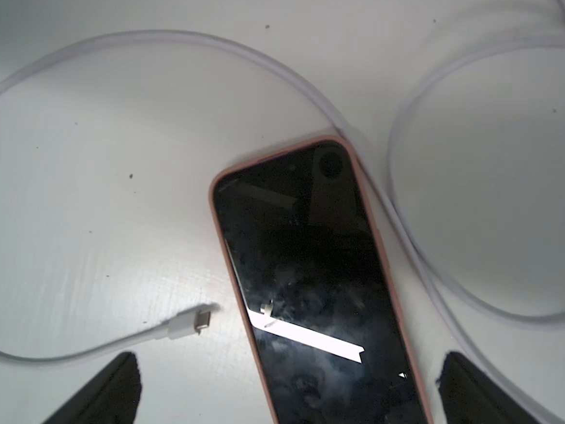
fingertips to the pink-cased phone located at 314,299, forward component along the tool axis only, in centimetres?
5.6 cm

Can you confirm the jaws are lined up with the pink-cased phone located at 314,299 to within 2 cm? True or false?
False

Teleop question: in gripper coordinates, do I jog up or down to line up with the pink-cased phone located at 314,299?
Down

